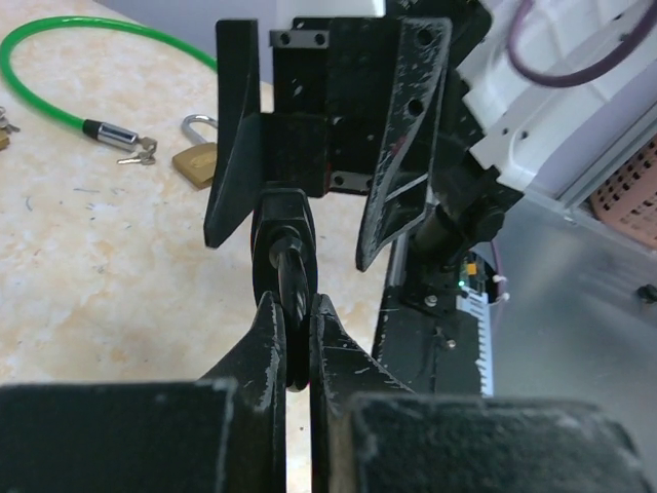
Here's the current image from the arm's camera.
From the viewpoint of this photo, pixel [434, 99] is 22 cm away.
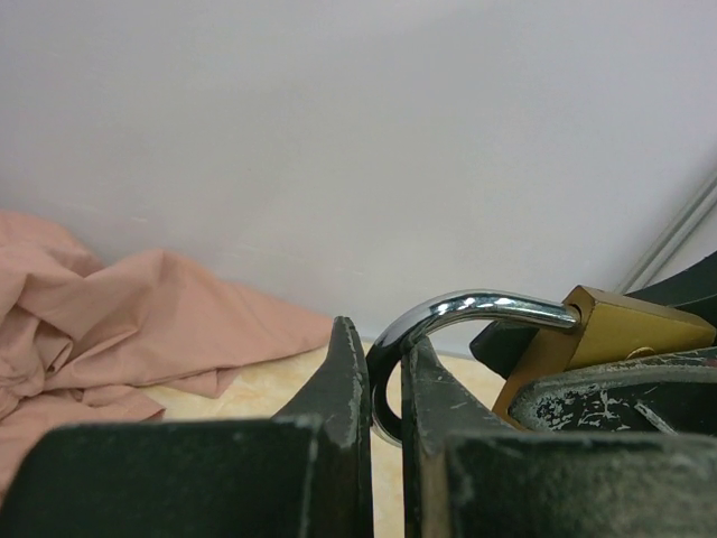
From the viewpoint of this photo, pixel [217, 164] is 54 cm away.
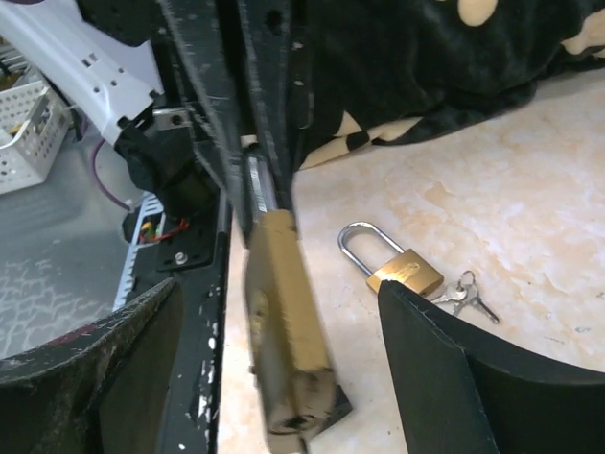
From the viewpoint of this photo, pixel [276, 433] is 12 cm away.
